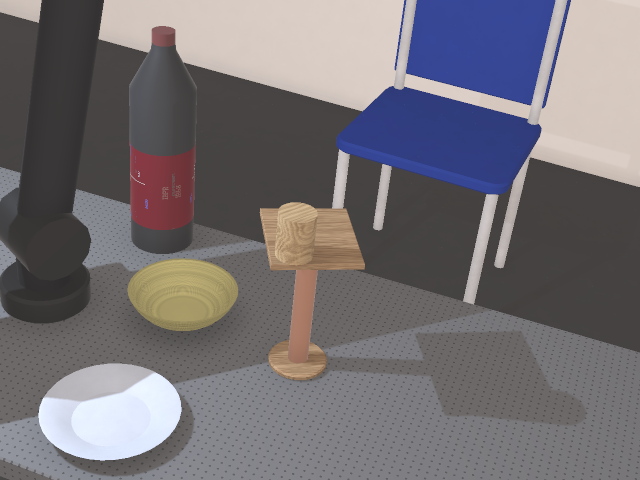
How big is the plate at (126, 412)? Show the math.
Actual size ≈ 15.1 cm
Edges: (39, 412), (180, 412)
Apparent size = 180 - 39 = 141 px
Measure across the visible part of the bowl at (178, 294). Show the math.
Actual size ≈ 13.6 cm
Edges: (128, 294), (237, 294)
Apparent size = 237 - 128 = 109 px
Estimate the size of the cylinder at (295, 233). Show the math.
Actual size ≈ 6.6 cm
Edges: (292, 264), (299, 203)
Apparent size = sqrt((299 - 292)^2 + (264 - 203)^2) = 61 px
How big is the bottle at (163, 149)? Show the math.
Actual size ≈ 31.6 cm
Edges: (163, 26), (163, 253)
Apparent size = 253 - 26 = 227 px
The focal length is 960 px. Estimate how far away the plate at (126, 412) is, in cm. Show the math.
Distance = focal length * actual size / apparent size = 960 * 15.1 / 141 = 102.8 cm
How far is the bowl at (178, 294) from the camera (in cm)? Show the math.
Distance = focal length * actual size / apparent size = 960 * 13.6 / 109 = 119.8 cm
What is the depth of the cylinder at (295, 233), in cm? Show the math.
Distance = focal length * actual size / apparent size = 960 * 6.6 / 61 = 103.9 cm
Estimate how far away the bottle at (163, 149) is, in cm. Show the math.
Distance = focal length * actual size / apparent size = 960 * 31.6 / 227 = 133.6 cm
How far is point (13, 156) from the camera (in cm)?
304.9
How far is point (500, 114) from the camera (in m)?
2.557
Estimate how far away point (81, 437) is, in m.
1.026
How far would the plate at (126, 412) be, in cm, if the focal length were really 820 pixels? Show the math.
Distance = focal length * actual size / apparent size = 820 * 15.1 / 141 = 87.8 cm
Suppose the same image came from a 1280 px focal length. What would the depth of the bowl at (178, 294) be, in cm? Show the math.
Distance = focal length * actual size / apparent size = 1280 * 13.6 / 109 = 159.7 cm
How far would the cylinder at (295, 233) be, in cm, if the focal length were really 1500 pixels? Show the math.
Distance = focal length * actual size / apparent size = 1500 * 6.6 / 61 = 162.3 cm
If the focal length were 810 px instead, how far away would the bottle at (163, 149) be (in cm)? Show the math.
Distance = focal length * actual size / apparent size = 810 * 31.6 / 227 = 112.8 cm
